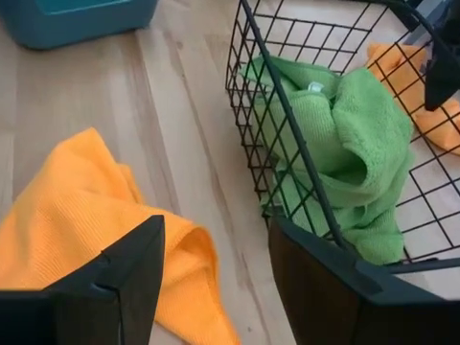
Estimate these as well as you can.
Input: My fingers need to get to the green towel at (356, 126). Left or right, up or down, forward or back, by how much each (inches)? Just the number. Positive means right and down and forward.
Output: [4.7, -0.2, 5.8]
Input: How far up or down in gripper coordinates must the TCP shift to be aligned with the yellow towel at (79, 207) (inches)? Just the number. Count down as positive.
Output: 1.3
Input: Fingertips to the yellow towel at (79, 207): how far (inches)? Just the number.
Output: 4.7
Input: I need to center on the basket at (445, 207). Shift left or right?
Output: right
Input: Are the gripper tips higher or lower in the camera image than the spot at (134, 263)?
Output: higher
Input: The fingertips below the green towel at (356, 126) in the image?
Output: yes
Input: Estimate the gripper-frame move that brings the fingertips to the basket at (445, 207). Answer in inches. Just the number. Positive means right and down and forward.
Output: [11.5, 4.3, 9.2]
